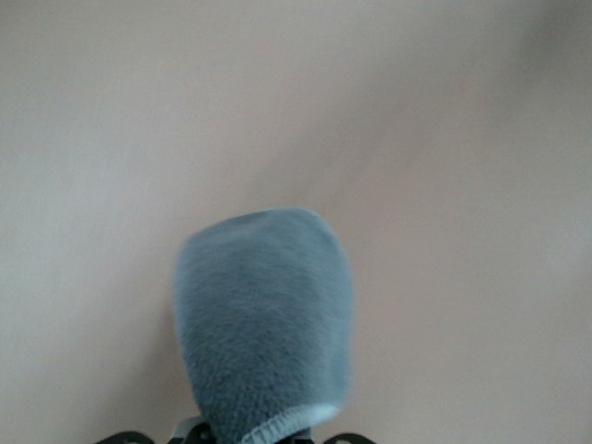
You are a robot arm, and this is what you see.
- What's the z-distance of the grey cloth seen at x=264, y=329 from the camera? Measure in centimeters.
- 12.7 centimeters
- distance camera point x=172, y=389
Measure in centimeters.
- 40.9 centimeters
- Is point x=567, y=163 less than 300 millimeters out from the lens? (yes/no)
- No
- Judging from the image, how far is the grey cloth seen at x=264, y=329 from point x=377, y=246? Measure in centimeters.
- 38.9 centimeters
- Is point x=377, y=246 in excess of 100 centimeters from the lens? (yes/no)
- No
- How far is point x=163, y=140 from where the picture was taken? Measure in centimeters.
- 42.2 centimeters
